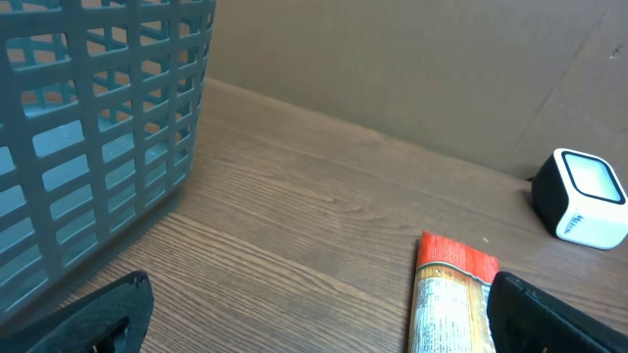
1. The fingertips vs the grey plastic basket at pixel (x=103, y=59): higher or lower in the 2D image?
Lower.
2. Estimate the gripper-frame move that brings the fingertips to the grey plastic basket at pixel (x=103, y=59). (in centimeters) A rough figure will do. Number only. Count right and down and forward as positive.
-11, -5, 11
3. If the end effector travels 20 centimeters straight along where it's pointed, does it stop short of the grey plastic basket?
No.
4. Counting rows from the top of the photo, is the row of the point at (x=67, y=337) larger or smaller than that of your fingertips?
Larger.
